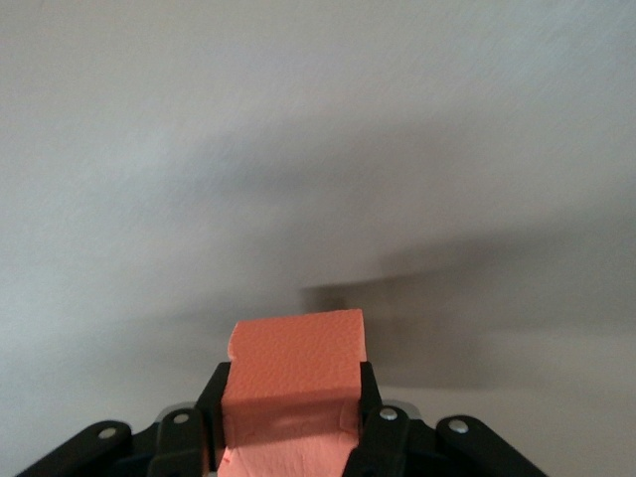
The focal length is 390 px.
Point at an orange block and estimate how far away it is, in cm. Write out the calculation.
Pixel: (290, 401)
Endpoints: (224, 393), (360, 393)
Size in pixels = 360 - 224 = 136 px
Actual size ≈ 4.7 cm
Distance = focal length · actual size / size in pixels = 390 · 4.7 / 136 = 13.5 cm
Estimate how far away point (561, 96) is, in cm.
14.8
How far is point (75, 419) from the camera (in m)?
0.307
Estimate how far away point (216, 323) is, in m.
0.236
